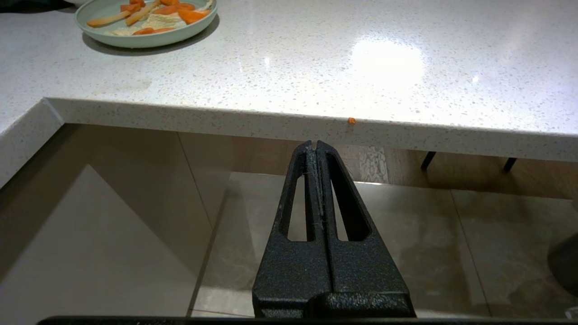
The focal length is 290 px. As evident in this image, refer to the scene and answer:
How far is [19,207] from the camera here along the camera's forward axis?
0.324m

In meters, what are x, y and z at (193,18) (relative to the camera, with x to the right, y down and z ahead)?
(-0.138, -0.214, 0.416)

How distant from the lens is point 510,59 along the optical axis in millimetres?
386

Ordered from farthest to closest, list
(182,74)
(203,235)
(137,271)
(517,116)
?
(203,235) → (137,271) → (182,74) → (517,116)

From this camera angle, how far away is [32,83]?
33.5 centimetres

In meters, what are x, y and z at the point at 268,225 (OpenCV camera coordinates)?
(-0.090, 0.239, 1.203)

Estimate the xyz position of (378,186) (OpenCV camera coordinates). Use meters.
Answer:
(0.403, 0.086, 1.338)

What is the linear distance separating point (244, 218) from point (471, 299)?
0.878m

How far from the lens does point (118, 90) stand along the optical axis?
326 mm

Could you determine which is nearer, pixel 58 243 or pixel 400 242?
pixel 58 243

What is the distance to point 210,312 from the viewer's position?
3.155ft

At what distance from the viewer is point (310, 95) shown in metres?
0.322

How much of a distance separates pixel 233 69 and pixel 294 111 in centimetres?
11.2

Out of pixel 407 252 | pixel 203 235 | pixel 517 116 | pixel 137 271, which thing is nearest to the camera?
pixel 517 116

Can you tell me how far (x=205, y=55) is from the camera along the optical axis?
38.2cm

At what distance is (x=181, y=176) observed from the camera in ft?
2.423

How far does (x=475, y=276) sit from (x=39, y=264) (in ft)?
4.069

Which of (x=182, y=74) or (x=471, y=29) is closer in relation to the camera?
(x=182, y=74)

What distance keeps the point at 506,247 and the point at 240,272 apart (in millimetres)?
1035

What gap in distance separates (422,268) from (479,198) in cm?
48.2

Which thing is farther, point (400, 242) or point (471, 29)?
point (400, 242)

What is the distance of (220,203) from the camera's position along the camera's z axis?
111.7 centimetres

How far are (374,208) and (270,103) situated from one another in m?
1.044
